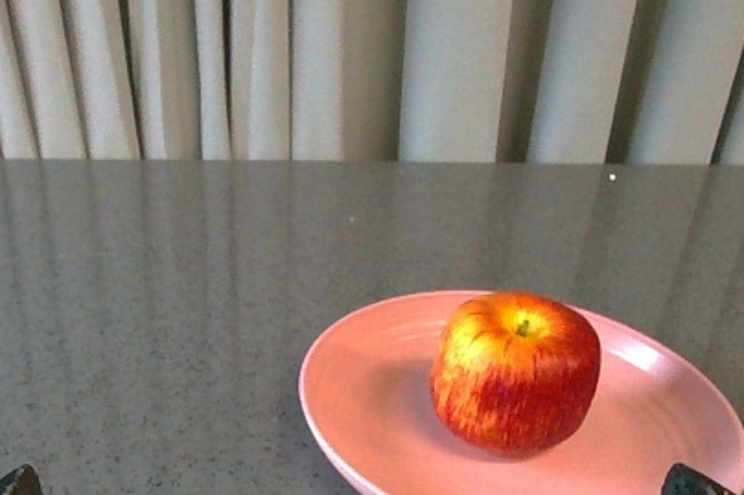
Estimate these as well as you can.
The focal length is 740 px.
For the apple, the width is 67 millimeters.
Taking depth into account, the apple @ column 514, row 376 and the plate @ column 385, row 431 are 74 millimeters apart.
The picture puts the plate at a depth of 346 millimeters.
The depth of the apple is 294 millimeters.
